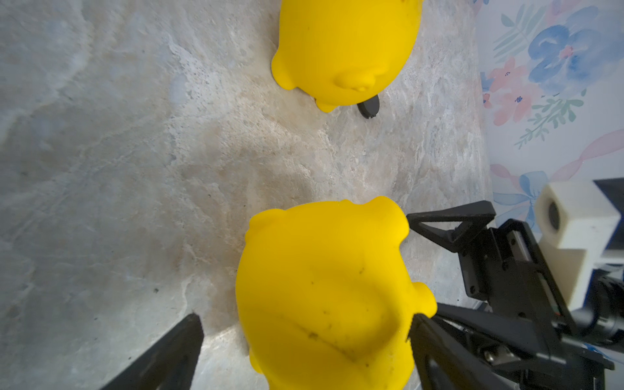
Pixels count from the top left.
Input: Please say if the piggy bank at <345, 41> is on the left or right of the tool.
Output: right
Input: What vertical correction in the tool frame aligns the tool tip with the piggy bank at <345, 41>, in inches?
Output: 4.3 up
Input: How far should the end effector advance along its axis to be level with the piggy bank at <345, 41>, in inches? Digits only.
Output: 3.7
